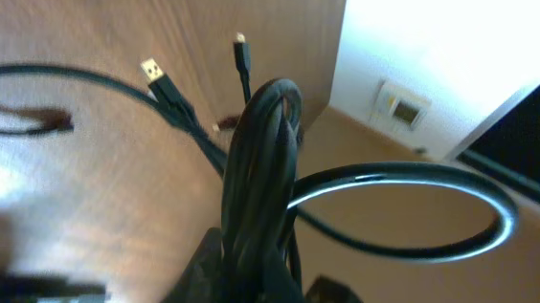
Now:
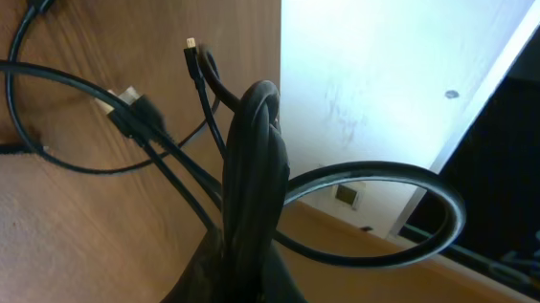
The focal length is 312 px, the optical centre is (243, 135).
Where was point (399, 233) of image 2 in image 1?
[457, 157]
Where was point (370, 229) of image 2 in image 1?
[424, 151]
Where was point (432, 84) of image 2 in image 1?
out of view
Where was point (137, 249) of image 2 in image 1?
[192, 146]
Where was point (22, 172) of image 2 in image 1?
[82, 54]
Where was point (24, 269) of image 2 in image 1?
[92, 151]
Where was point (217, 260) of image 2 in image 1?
on the gripper
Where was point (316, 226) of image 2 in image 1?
[366, 142]
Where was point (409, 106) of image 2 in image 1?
[516, 9]
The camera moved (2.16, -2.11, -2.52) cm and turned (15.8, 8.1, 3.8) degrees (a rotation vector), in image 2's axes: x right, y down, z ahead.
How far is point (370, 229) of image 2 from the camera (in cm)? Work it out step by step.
Match in image 1: (424, 151)
Lens distortion: small
Without the rotation = (424, 151) rotated by (-15.8, -8.1, -3.8) degrees = (379, 226)
Shift in x = 379 - 370 = 9 px, too small to triangulate
Estimated depth ≈ 96.4 cm
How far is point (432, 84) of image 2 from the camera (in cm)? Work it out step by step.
Match in image 1: out of view, so can't triangulate
Estimated depth ≈ 55.0 cm
